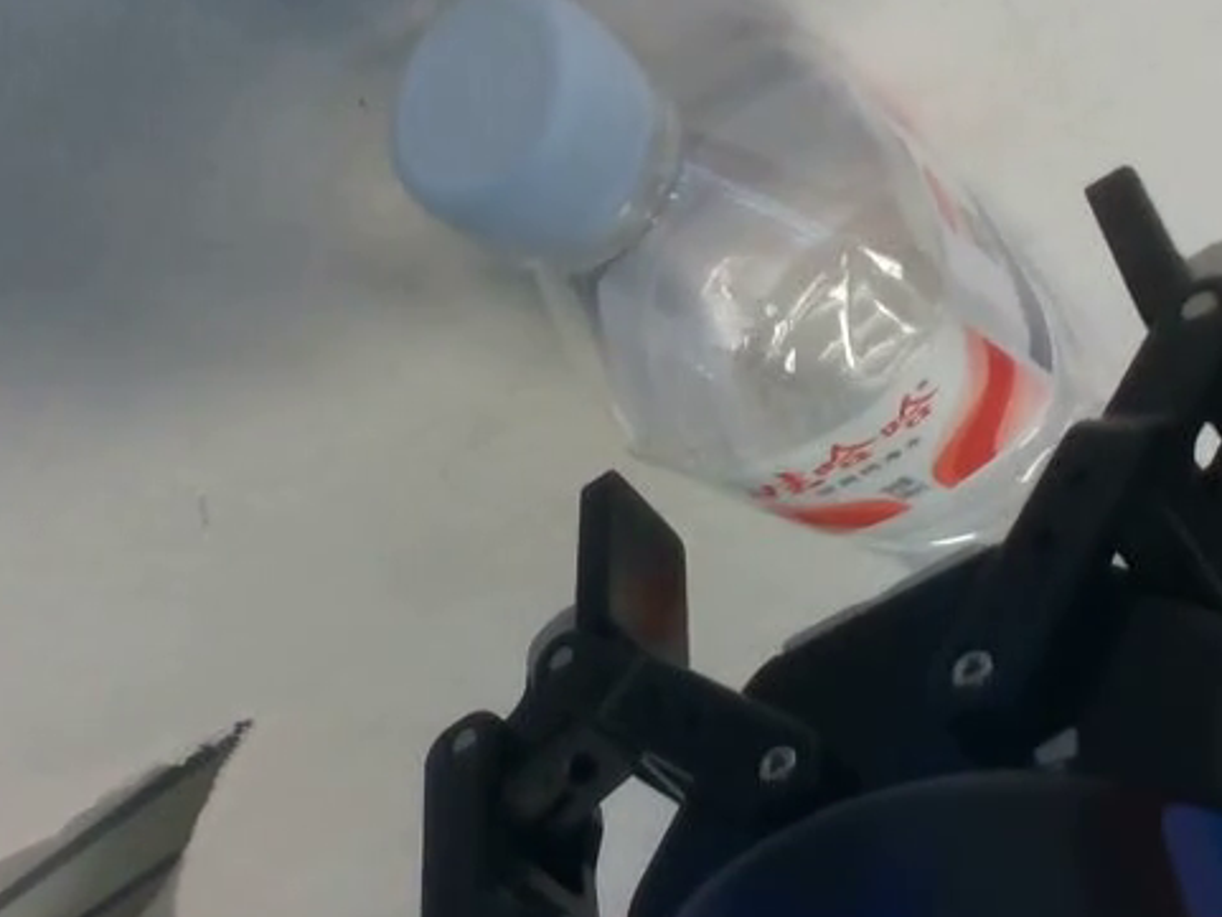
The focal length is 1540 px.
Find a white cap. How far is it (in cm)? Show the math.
Position in the image: (524, 138)
Opposite edges: (413, 58), (640, 184)
Apparent size = sqrt((640 - 413)^2 + (184 - 58)^2) = 260 px
True size: about 3.3 cm
Distance = focal length * true size / apparent size = 1540 * 3.3 / 260 = 19.5 cm
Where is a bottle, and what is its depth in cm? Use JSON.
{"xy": [811, 316], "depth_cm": 22.5}
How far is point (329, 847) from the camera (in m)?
0.515
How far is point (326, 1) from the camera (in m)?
0.215
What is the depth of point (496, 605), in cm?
40.2
